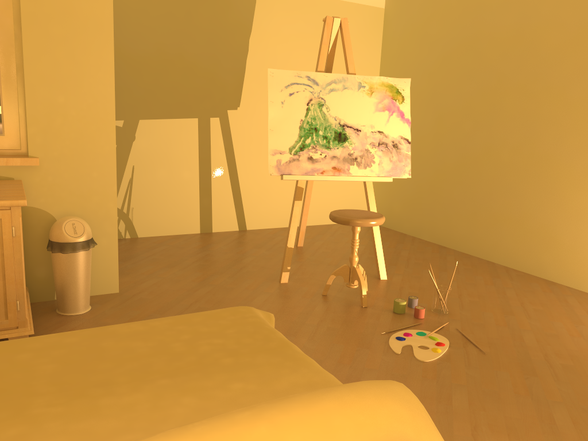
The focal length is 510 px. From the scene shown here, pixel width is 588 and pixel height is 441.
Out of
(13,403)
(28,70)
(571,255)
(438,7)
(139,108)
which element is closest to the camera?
(13,403)

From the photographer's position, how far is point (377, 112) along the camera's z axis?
362cm

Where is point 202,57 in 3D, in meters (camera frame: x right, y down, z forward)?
(-0.82, -1.45, 4.54)

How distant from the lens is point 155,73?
4374 mm

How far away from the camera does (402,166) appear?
366 centimetres

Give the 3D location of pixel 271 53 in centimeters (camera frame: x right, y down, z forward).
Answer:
(-21, -160, 486)

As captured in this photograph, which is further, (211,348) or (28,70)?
(28,70)

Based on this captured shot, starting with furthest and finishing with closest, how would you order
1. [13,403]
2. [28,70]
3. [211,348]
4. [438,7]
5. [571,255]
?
[438,7], [571,255], [28,70], [211,348], [13,403]

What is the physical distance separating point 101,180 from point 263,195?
2.27 meters

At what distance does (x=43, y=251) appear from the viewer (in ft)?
9.59

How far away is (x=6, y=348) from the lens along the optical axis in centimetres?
148

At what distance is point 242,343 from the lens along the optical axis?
5.21 feet

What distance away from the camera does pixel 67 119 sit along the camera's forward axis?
2848 millimetres

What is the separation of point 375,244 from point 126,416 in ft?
8.89

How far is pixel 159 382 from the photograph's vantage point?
1336mm

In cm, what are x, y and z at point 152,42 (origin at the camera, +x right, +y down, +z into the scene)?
(-120, -151, 432)

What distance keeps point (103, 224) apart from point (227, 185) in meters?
1.94

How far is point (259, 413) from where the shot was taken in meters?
1.10

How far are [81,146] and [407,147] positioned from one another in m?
2.18

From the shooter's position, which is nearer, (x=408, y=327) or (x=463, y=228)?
(x=408, y=327)

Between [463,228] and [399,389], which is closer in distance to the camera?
[399,389]

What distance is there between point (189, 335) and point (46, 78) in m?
1.90

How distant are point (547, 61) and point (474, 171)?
1049 millimetres
